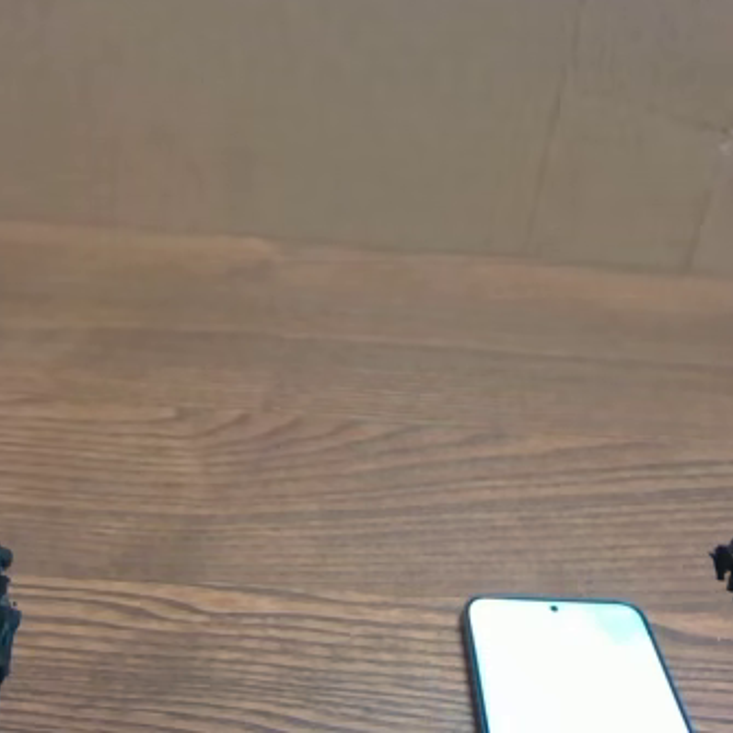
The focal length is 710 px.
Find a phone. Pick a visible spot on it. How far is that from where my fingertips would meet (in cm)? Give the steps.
Where the fingertips would meet: pixel (344, 592), depth ≈ 9.5 cm
Phone: pixel (572, 675), depth ≈ 26.7 cm
Forward = object depth - fingertip depth = 26.7 - 9.5 = 17.2 cm
Right of the fingertips ≈ 8.4 cm
Down from the fingertips ≈ 9.2 cm
Distance = sqrt(forward^2 + right^2 + down^2) = sqrt(17.2^2 + 8.4^2 + 9.2^2) = 21.2 cm
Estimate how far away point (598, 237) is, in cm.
62.0
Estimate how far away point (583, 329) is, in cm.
52.1
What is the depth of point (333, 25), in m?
0.540
